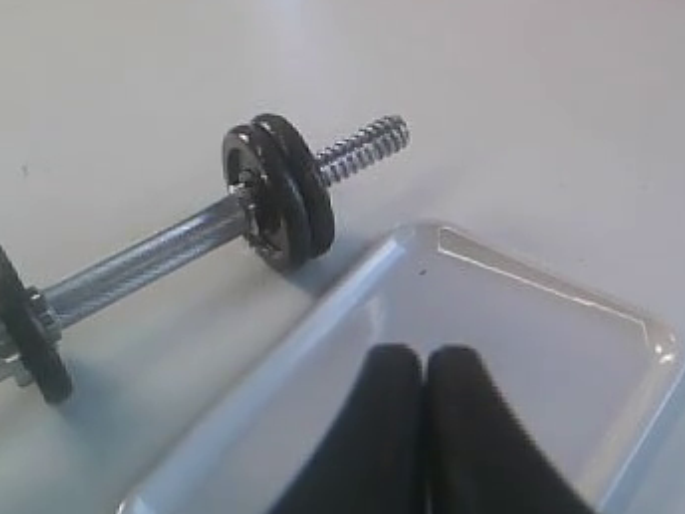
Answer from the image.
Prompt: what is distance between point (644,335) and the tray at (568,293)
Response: roughly 0.048 m

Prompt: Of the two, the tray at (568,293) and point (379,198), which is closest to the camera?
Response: the tray at (568,293)

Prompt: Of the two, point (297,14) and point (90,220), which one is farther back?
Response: point (297,14)

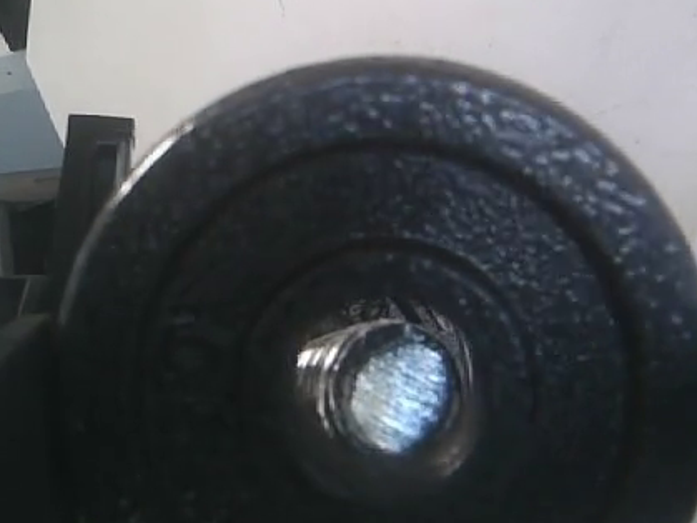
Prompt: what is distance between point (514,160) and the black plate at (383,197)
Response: roughly 0.015 m

